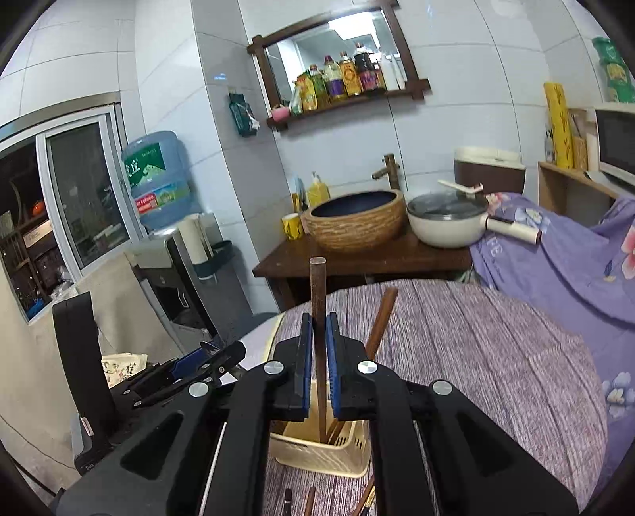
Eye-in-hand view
Out of the spot at pixel x=391, y=185 and the spot at pixel x=380, y=371, the one further from the camera is the spot at pixel x=391, y=185.
Measured in 3D, the distance from the spot at pixel x=378, y=401 to the spot at pixel x=445, y=91 is 115.5 cm.
Ranking the spot at pixel x=378, y=401 and the spot at pixel x=445, y=91 by depth, the farther comes out as the spot at pixel x=445, y=91.
The spot at pixel x=326, y=123 has a depth from the camera of 102.6 cm.
The spot at pixel x=297, y=246 has a depth from the camera of 105.9 cm.
Measured from the camera, the spot at pixel x=329, y=205 is 103.2 cm away.
The vector from the spot at pixel x=380, y=371 to the spot at pixel x=297, y=246 has a length of 99.4 cm.
The spot at pixel x=329, y=205 and the spot at pixel x=326, y=123 sit about 40.1 cm from each other.
